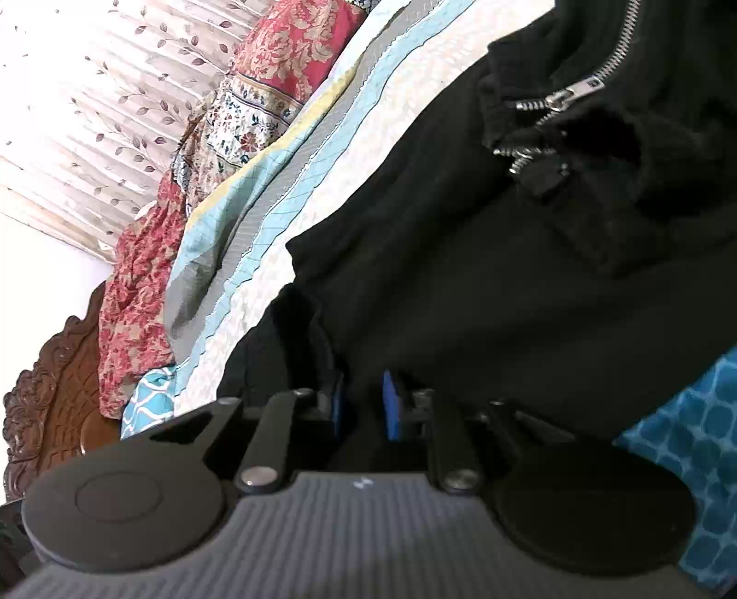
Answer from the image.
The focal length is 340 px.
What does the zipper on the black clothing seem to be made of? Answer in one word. Metal
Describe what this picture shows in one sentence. A gripper is held over black clothing with a zipper on a bed, with patterned fabrics, a carved wooden headboard and a leaf-print curtain in the background.
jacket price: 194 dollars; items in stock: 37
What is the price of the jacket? 194 dollars
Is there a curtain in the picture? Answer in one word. Yes
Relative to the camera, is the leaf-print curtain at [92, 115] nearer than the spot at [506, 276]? no
